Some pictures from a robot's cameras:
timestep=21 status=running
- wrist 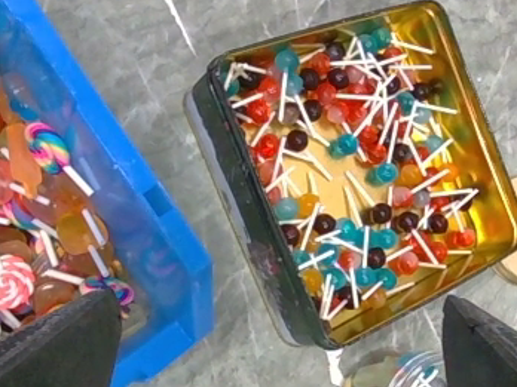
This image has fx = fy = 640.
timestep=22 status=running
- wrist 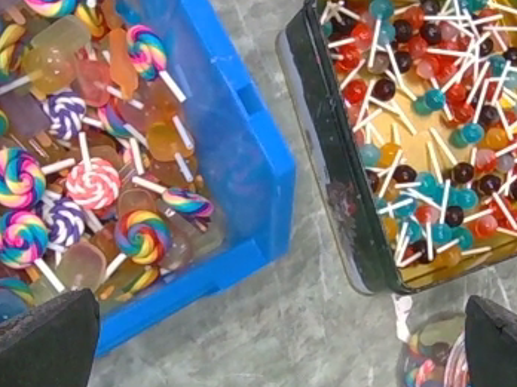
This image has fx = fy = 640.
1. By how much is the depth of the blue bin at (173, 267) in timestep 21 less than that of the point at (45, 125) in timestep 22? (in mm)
40 millimeters
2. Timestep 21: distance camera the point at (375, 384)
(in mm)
approx. 369 millimeters
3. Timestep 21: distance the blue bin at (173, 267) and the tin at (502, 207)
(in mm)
approx. 247 millimeters
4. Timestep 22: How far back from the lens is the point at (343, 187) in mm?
approx. 358 millimeters
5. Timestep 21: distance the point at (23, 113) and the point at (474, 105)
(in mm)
approx. 276 millimeters
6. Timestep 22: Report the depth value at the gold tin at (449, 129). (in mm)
approx. 417 millimeters
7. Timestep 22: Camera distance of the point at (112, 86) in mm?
approx. 305 millimeters
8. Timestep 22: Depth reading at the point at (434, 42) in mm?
approx. 412 millimeters
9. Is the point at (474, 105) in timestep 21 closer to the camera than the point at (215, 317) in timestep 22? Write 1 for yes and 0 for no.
0
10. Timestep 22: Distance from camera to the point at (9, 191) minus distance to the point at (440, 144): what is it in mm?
approx. -119 millimeters
